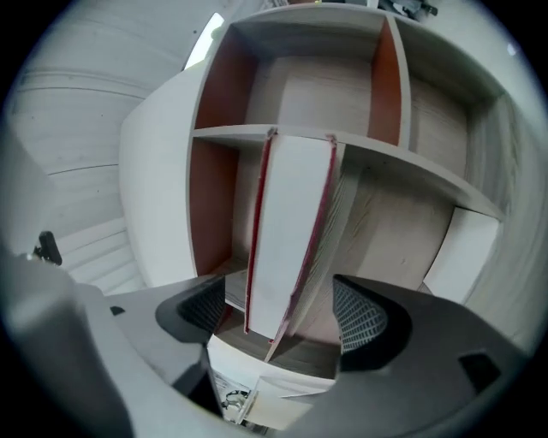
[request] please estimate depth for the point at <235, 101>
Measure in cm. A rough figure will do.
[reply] Looks like 20 cm.
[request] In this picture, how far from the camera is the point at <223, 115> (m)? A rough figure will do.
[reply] 0.19 m, roughly.
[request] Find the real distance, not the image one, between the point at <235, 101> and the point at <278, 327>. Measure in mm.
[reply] The distance is about 403 mm.
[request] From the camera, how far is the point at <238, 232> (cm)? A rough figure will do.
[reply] Looks like 33 cm.
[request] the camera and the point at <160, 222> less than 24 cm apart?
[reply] No
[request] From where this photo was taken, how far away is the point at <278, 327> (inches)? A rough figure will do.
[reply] I'd say 6 in.
